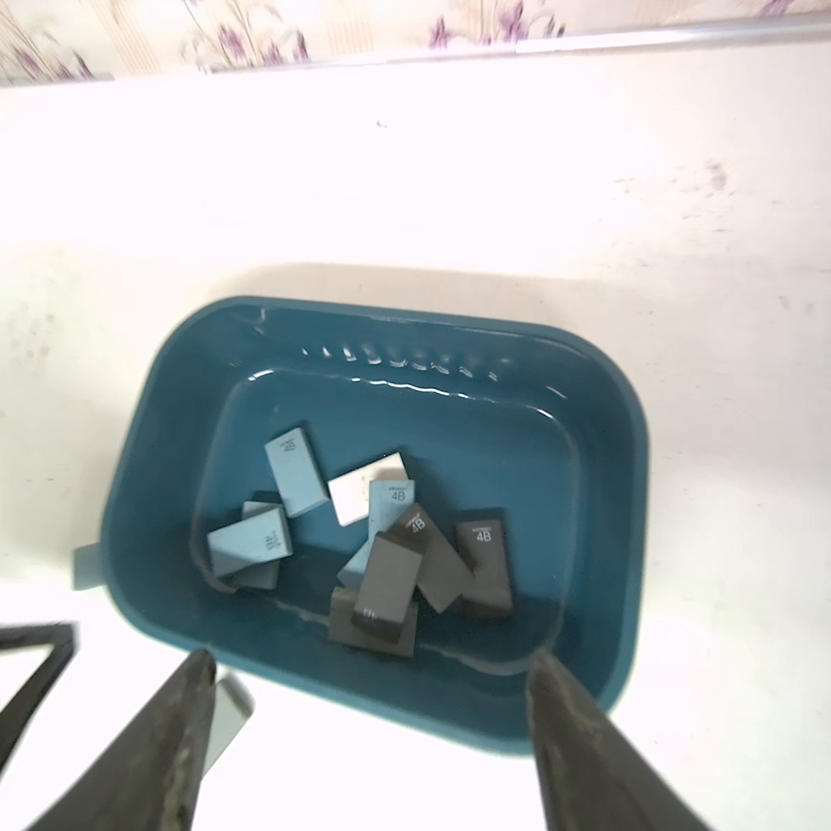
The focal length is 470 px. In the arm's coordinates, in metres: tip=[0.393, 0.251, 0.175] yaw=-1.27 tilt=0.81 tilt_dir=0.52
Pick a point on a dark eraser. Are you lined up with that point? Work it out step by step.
Dark eraser: at (479, 534)
Spot straight below the gripper: (433, 618)
Offset right in the image ≈ 0.027 m
Offset up in the image ≈ 0.040 m
Image right, in the arm's axes = (cos(yaw), sin(yaw)) = (cos(-1.27), sin(-1.27)) = (0.296, -0.955)
Image up, in the arm's axes = (-sin(yaw), cos(yaw)) = (0.955, 0.296)
Move = offset right × image right + offset up × image up = 0.027 × (0.296, -0.955) + 0.040 × (0.955, 0.296) = (0.046, -0.014) m
Target = tip + move = (0.393, 0.251) + (0.046, -0.014) = (0.439, 0.237) m
Length of the move = √(0.046² + (-0.014)²) = 0.048 m
Lined up (within 0.02 m)? 0.048 ≥ 0.02, so no
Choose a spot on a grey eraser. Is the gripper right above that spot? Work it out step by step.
Grey eraser: at (442, 578)
Spot straight below the gripper: (433, 618)
Offset right in the image ≈ 0.008 m
Offset up in the image ≈ 0.019 m
Image right, in the arm's axes = (cos(yaw), sin(yaw)) = (cos(-1.27), sin(-1.27)) = (0.296, -0.955)
Image up, in the arm's axes = (-sin(yaw), cos(yaw)) = (0.955, 0.296)
Move = offset right × image right + offset up × image up = 0.008 × (0.296, -0.955) + 0.019 × (0.955, 0.296) = (0.021, -0.002) m
Target = tip + move = (0.393, 0.251) + (0.021, -0.002) = (0.414, 0.249) m
Length of the move = √(0.021² + (-0.002)²) = 0.021 m
Lined up (within 0.02 m)? 0.021 ≥ 0.02, so no
